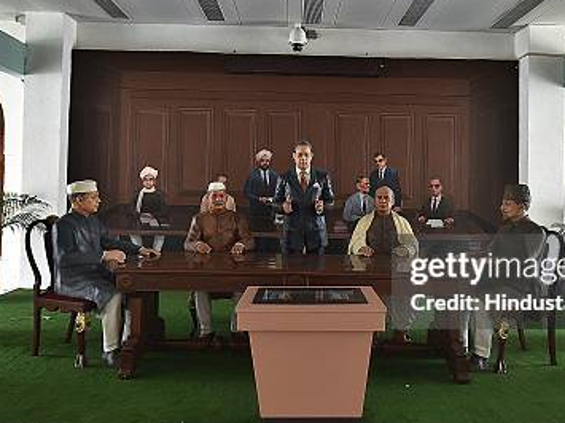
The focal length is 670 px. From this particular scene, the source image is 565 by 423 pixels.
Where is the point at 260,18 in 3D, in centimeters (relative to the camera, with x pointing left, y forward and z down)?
(29, 853, -251)

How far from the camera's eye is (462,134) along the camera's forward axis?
9250 millimetres

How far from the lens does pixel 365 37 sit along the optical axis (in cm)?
902

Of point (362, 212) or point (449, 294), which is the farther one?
point (362, 212)

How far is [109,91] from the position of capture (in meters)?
9.14

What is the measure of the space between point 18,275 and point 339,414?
6.58 meters

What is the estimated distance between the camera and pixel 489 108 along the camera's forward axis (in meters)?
9.25

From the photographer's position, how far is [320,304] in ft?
10.8

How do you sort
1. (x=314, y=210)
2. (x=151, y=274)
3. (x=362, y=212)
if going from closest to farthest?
1. (x=151, y=274)
2. (x=314, y=210)
3. (x=362, y=212)

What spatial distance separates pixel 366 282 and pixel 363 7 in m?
4.63

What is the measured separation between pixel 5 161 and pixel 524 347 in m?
6.81

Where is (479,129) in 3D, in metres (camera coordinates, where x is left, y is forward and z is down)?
(-2.79, 9.27, -1.16)

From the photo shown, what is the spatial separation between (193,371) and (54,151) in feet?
15.4

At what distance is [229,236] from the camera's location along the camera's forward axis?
5554 millimetres

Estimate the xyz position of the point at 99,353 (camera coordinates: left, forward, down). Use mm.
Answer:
(1398, 5218, 1086)

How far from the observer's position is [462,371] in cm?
449

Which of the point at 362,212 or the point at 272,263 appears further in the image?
the point at 362,212

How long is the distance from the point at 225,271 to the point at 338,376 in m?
1.29

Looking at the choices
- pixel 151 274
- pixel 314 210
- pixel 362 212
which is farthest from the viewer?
pixel 362 212

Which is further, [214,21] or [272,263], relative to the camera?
[214,21]

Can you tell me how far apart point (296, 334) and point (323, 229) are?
3.29 m

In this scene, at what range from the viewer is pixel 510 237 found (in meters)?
4.59

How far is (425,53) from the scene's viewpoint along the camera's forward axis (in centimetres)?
906
